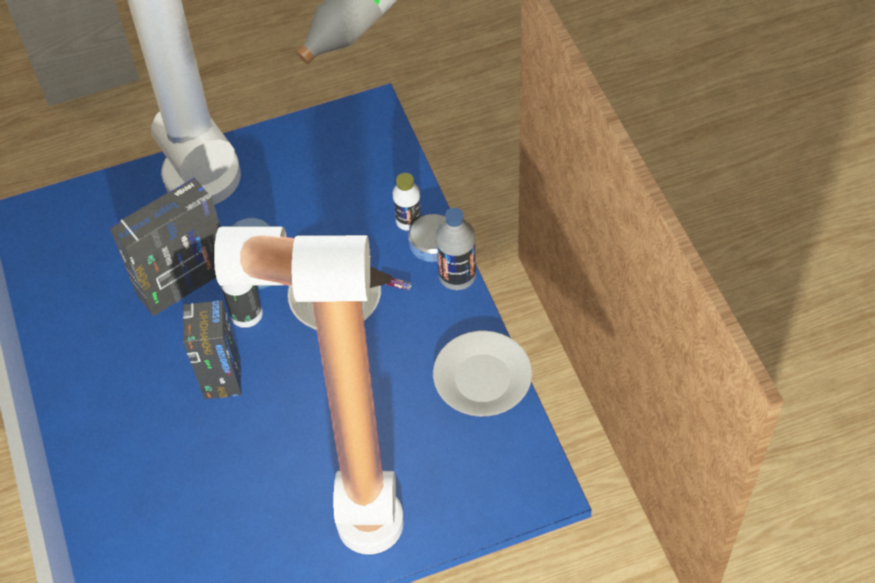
- i need the depth for the bottle seen at (456,250)
Round it. Reply in plain English.
- Looks like 228 cm.
- Which object has the greater depth, point (523,72) or the box seen at (211,349)? Reply in plain English.
- point (523,72)
- How far is the box seen at (211,349) located from the bottle seen at (456,250)? Round it. Reply in plain English.
- About 43 cm.
